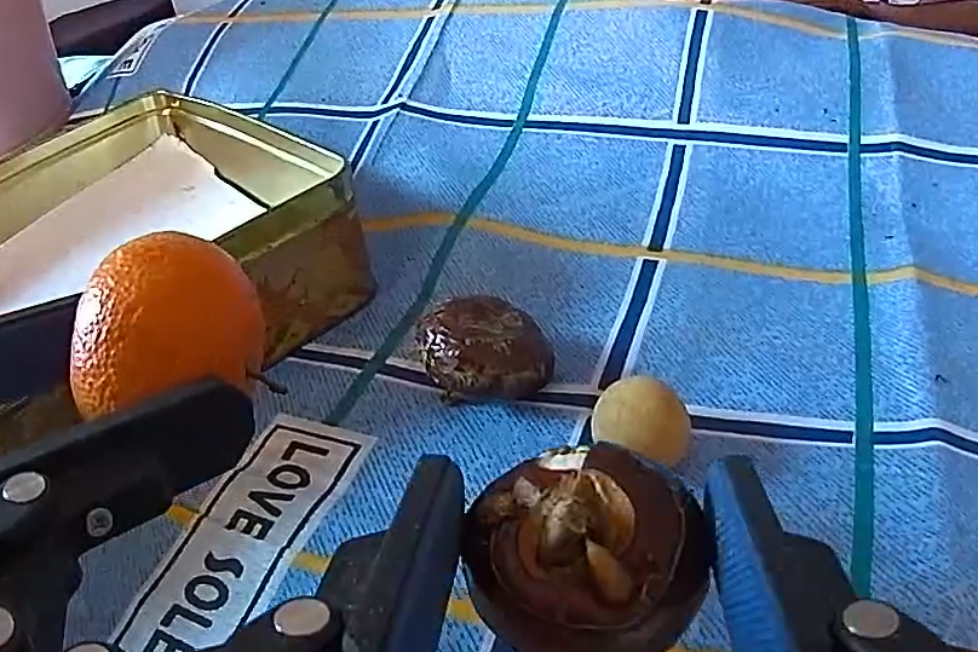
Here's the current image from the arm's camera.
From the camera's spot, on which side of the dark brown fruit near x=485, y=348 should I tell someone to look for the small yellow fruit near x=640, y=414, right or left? Right.
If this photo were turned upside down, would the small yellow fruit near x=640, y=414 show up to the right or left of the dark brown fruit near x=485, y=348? Left.
